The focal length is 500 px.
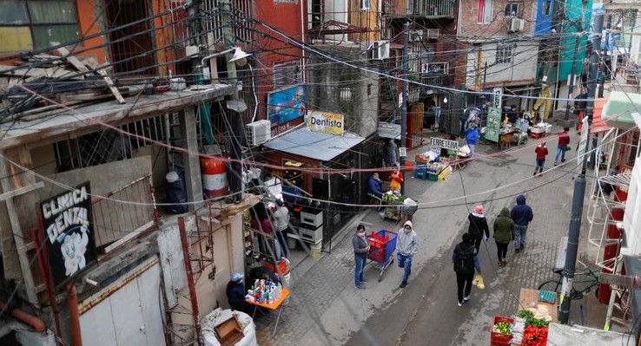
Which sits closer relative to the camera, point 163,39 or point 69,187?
point 69,187

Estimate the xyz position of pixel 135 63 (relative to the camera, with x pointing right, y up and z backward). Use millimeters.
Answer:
(-4507, 2673, -12164)

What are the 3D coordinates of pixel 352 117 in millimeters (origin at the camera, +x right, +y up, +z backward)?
(1206, 2115, -18953)

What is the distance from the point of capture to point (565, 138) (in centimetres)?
2183

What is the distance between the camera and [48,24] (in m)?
9.95

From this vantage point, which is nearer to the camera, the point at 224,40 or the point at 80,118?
the point at 80,118

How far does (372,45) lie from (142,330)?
12.9 m

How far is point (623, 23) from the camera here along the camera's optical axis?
1816cm

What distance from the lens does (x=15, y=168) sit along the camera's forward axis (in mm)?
6984

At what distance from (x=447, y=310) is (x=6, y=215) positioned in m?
9.60

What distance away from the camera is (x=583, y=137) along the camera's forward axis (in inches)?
581

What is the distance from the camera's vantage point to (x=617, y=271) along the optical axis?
11.2 m

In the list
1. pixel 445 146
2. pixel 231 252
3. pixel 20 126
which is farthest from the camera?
pixel 445 146

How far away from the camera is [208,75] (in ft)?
35.9

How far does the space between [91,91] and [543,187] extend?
17.9 metres

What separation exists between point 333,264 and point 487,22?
22841 millimetres

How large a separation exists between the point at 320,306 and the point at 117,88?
706 centimetres

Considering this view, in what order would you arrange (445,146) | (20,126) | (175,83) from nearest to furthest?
(20,126) → (175,83) → (445,146)

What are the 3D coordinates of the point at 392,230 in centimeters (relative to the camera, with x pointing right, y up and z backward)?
(244, -195, -1695)

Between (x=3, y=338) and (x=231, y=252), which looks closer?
(x=3, y=338)

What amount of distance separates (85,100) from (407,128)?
20.1m

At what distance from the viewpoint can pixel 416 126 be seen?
27.9 m

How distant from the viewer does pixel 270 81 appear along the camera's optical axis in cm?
1628
